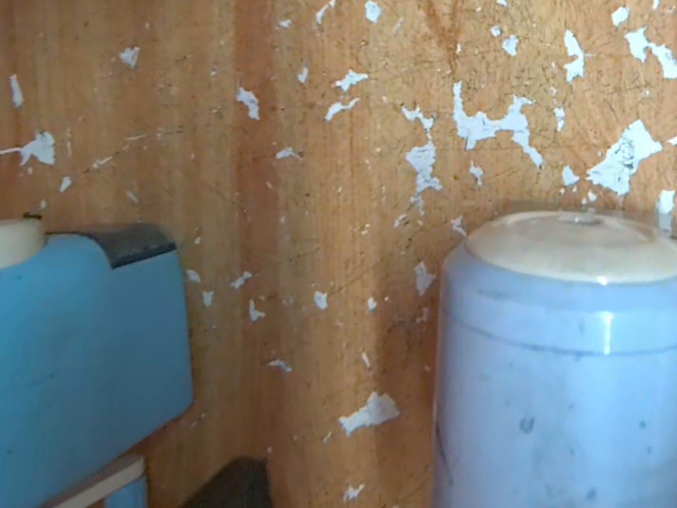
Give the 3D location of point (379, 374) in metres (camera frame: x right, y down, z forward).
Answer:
(0.015, 0.035, 0.221)

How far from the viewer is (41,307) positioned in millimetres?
191

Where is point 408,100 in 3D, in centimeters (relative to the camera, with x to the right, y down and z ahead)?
(2.2, -4.5, 20.2)

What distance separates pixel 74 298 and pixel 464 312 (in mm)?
111

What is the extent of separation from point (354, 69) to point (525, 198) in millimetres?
67

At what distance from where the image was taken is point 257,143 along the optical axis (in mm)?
226

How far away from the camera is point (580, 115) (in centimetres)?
18.0

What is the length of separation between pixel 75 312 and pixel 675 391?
152 millimetres

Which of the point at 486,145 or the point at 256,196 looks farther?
the point at 256,196

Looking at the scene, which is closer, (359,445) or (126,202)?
(359,445)

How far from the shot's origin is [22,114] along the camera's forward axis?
259 millimetres

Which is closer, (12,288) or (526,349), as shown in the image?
(526,349)

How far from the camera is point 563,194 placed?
186mm

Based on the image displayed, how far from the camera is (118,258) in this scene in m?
0.218

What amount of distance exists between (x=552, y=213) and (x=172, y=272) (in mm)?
122

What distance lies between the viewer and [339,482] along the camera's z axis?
23.2cm

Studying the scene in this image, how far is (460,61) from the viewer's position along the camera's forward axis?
0.193 m

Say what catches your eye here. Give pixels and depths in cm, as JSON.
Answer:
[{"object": "pale blue drum", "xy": [569, 432], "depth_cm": 12.2}]
